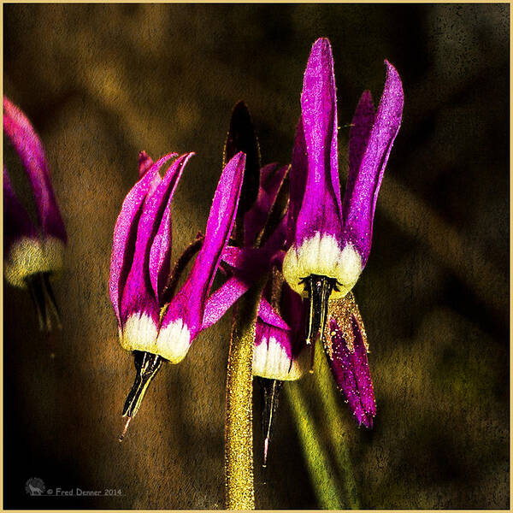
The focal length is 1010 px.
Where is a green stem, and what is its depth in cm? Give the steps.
Pixel: (335, 426)
Edges: (316, 345), (354, 508)
Size in the image = √((354 - 316)² + (508 - 345)²) = 167 px
Real size ≈ 1.8 cm
Depth = focal length × real size / size in the image = 1010 × 1.8 / 167 = 10.9 cm
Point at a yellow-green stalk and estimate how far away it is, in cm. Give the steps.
Pixel: (240, 403)
Edges: (237, 508), (256, 284)
Size in the image = √((256 - 237)² + (508 - 284)²) = 225 px
Real size ≈ 2.0 cm
Depth = focal length × real size / size in the image = 1010 × 2.0 / 225 = 9.0 cm
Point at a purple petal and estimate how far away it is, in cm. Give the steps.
Pixel: (320, 148)
Edges: (320, 38), (320, 232)
Size in the image = 232 - 38 = 194 px
Real size ≈ 1.7 cm
Depth = focal length × real size / size in the image = 1010 × 1.7 / 194 = 8.9 cm
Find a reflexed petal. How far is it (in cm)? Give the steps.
Pixel: (203, 266)
Edges: (169, 358), (243, 155)
Size in the image = √((243 - 169)² + (358 - 155)²) = 216 px
Real size ≈ 1.9 cm
Depth = focal length × real size / size in the image = 1010 × 1.9 / 216 = 8.9 cm
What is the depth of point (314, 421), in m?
0.109
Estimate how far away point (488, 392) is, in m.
0.108
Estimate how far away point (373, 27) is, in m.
0.113
